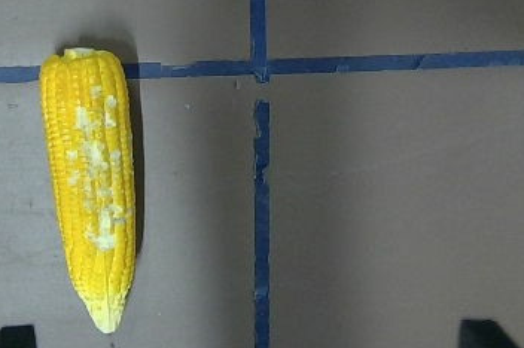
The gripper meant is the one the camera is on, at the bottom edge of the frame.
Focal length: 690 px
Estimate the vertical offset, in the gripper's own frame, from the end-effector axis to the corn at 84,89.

33 mm up

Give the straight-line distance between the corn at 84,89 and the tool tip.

~244 mm

